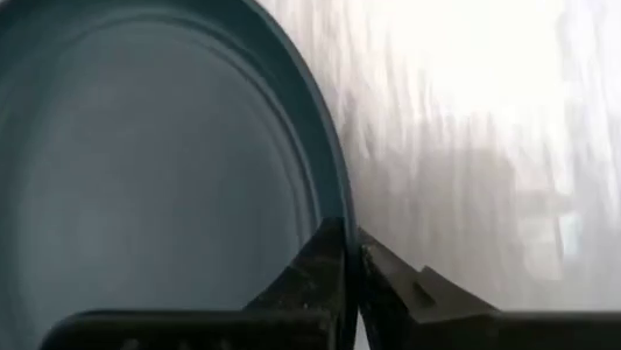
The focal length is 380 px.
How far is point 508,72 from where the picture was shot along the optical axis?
111mm

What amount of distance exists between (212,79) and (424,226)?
90mm

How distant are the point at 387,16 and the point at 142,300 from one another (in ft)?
0.438

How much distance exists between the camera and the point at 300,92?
0.401ft

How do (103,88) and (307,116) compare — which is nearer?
(307,116)

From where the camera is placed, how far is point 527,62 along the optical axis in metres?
0.110

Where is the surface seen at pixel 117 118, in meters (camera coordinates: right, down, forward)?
(-0.078, -0.023, 0.149)

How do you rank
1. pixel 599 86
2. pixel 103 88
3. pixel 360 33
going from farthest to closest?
1. pixel 103 88
2. pixel 360 33
3. pixel 599 86

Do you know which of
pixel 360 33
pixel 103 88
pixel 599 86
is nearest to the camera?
pixel 599 86

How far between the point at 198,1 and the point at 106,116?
0.195 ft

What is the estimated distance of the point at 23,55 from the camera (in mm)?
156

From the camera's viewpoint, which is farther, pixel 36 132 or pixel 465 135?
pixel 36 132

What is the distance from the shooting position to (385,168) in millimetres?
122

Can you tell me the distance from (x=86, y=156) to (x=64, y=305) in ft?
0.198

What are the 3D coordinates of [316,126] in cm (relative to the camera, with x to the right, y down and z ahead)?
(0.2, -1.5, 12.0)

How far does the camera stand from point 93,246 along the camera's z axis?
0.149 meters

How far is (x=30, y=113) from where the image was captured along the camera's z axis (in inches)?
6.32

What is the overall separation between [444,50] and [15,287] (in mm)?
192

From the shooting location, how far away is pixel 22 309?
0.513 ft

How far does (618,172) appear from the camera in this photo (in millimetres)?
102

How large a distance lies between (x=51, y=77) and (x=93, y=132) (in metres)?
0.032

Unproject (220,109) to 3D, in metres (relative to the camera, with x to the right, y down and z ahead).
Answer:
(-0.033, -0.024, 0.137)

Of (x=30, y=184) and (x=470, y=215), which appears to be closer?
(x=470, y=215)
